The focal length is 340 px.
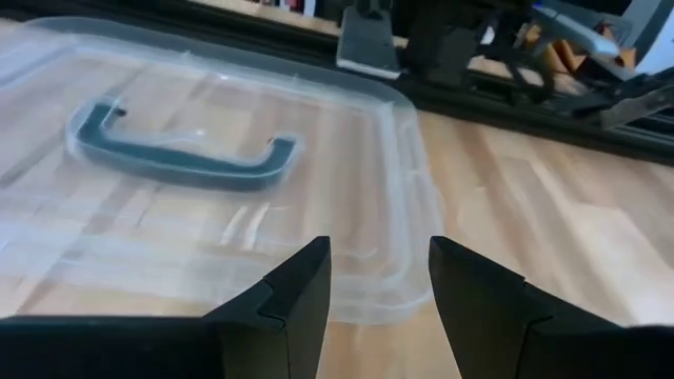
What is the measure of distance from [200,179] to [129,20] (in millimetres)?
185

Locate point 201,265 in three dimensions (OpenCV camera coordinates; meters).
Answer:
(-0.055, 0.029, 0.134)

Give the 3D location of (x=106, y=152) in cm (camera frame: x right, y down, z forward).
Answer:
(-11.0, -2.0, 16.0)

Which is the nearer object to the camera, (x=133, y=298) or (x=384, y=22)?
(x=133, y=298)

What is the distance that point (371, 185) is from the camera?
0.193 m

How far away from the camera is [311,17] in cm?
38.5

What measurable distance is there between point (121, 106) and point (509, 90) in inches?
11.53

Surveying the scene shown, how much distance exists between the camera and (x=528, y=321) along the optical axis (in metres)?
0.057

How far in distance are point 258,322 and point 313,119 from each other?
0.617 ft

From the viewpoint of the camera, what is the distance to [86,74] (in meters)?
0.210

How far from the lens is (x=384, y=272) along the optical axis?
0.152 m

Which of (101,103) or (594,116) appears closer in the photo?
(101,103)

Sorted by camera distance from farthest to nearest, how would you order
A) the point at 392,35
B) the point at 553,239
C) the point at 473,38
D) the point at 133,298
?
the point at 392,35, the point at 473,38, the point at 553,239, the point at 133,298

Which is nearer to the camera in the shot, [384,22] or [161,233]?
[161,233]

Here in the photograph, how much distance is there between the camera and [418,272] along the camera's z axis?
15.6cm

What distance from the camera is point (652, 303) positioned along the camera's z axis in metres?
0.176

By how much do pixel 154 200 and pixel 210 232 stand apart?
0.102ft

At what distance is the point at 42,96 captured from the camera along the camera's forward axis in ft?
0.611

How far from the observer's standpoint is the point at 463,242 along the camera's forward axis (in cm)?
17.8

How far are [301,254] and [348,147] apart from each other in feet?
0.442

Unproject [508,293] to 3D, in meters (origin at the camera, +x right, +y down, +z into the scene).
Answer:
(0.033, 0.020, 0.067)

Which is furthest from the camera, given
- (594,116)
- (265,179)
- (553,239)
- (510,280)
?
(594,116)

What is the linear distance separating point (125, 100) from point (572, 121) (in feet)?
1.092
